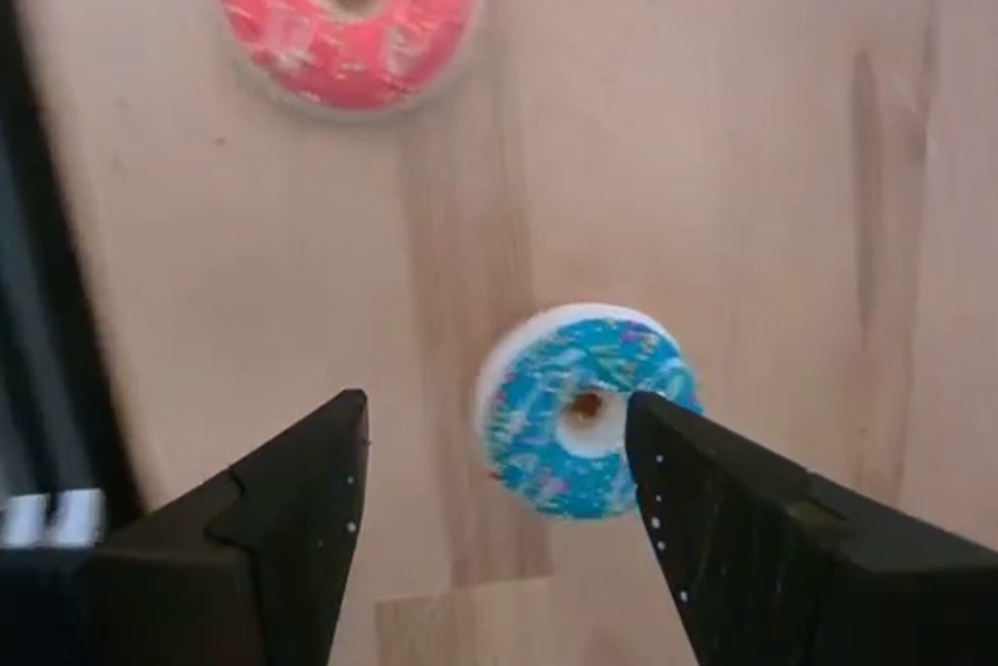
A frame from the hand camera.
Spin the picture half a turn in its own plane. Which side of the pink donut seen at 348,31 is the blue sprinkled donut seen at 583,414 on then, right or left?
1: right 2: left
2
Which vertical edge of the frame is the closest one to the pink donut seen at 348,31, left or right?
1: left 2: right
1
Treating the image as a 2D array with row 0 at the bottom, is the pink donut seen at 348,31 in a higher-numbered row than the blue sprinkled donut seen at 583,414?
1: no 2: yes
2
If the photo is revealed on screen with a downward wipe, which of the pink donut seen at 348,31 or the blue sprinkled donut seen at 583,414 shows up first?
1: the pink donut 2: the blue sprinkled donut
1
